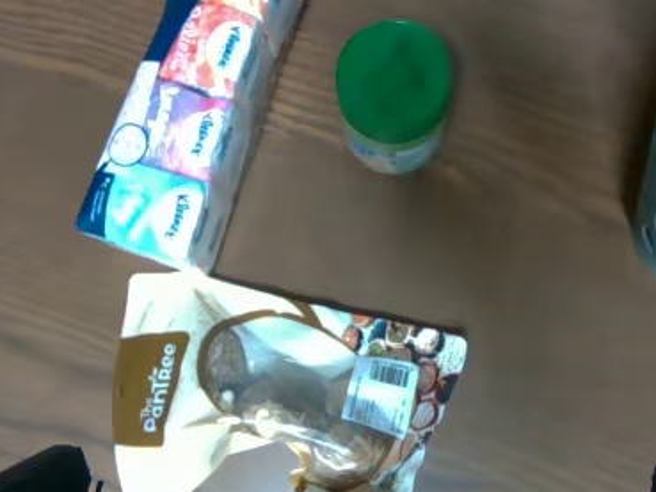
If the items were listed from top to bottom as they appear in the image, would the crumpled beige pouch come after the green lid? yes
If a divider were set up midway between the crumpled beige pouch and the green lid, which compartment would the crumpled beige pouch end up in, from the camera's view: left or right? left
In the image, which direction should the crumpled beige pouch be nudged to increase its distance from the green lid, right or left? left
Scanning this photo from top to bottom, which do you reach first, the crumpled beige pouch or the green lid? the green lid
